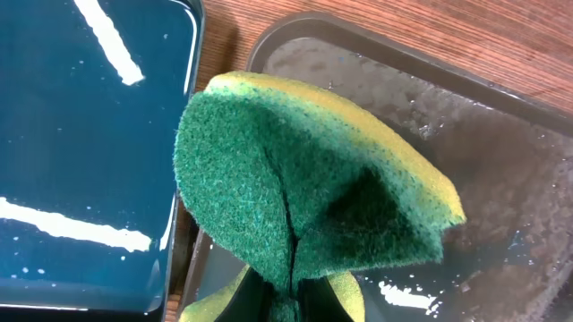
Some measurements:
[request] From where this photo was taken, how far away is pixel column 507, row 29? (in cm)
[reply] 23
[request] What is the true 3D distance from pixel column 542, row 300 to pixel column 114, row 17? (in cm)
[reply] 48
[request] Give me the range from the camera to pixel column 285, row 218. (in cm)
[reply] 7
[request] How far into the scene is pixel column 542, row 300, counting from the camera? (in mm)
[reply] 318
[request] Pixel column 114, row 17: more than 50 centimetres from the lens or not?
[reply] no
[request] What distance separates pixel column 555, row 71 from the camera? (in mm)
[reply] 247
